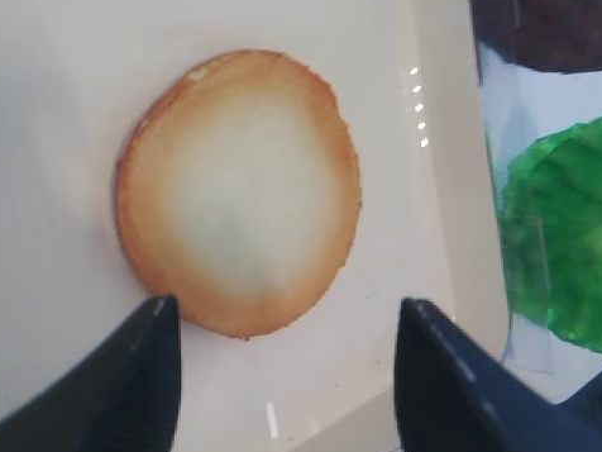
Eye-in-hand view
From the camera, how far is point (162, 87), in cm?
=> Looks like 19.7 cm.
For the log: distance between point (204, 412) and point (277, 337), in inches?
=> I get 1.5 in.
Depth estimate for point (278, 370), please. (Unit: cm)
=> 23.9 cm, roughly.
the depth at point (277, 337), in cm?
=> I'd estimate 23.7 cm.
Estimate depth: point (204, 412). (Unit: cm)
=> Somewhere near 22.2 cm.
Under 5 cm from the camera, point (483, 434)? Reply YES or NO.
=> NO
